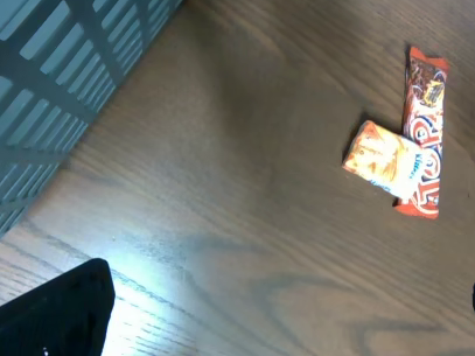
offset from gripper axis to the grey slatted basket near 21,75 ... 11.6 cm left and 2.9 cm up
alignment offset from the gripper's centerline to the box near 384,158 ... 9.1 cm right and 10.2 cm down
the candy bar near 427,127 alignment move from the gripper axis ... 14.4 cm right and 8.6 cm down
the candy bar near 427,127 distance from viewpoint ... 40.1 cm
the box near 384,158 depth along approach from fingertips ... 26.0 cm
